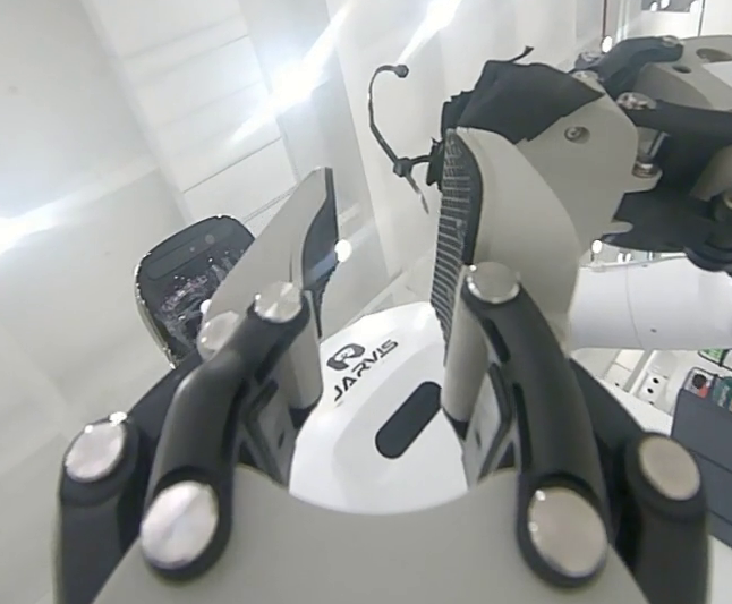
Question: Order point (164, 223) and point (452, 580) by distance to the camera: which is closest?
(1) point (452, 580) (2) point (164, 223)
Answer: (1) point (452, 580)

Question: What depth does the camera see point (527, 324) at?
(1) 6 cm (2) 3 cm (3) 9 cm
Answer: (3) 9 cm

Question: Point (133, 20) or point (309, 30), farther from camera?
(1) point (309, 30) (2) point (133, 20)
Answer: (1) point (309, 30)

Question: What's the camera depth reading for point (2, 346)?
(1) 267 cm (2) 485 cm (3) 81 cm (4) 147 cm
Answer: (1) 267 cm

Question: What distance separates point (239, 124) from the camera?
(1) 268 cm (2) 550 cm (3) 131 cm (4) 64 cm
Answer: (1) 268 cm

Question: Report the point-to-point distance between point (164, 223) and point (452, 580).
(1) 140 cm (2) 660 cm (3) 1432 cm (4) 304 cm
Answer: (4) 304 cm

